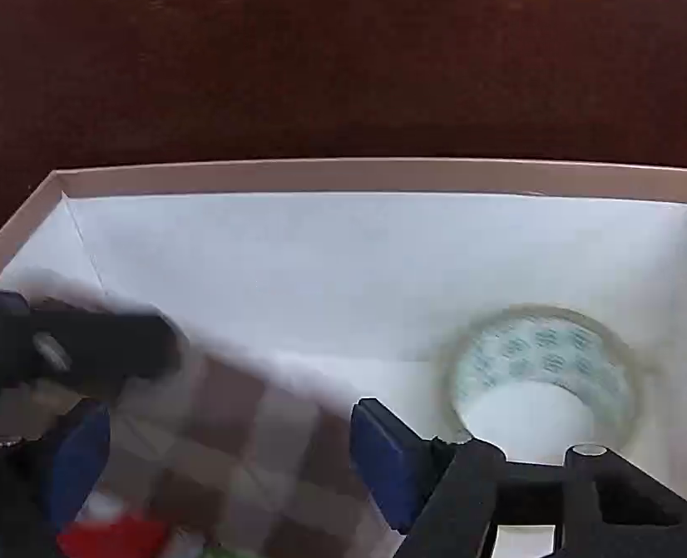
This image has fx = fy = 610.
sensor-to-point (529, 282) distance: 27.3 cm
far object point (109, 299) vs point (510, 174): point (109, 299)
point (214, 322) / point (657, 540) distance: 28.1 cm
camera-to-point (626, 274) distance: 26.0 cm
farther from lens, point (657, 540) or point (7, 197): point (7, 197)
